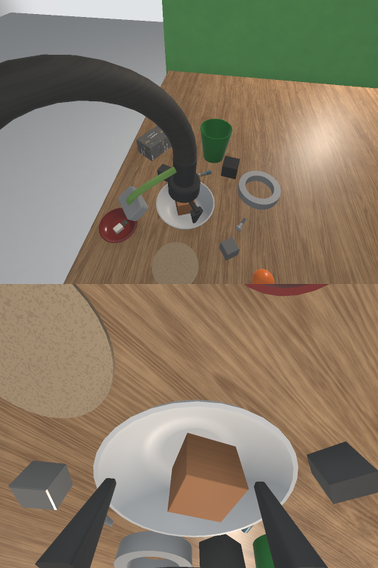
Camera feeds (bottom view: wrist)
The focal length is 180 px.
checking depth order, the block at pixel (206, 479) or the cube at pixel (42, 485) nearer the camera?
block

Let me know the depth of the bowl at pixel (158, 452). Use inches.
6.4

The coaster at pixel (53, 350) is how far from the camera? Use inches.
4.6

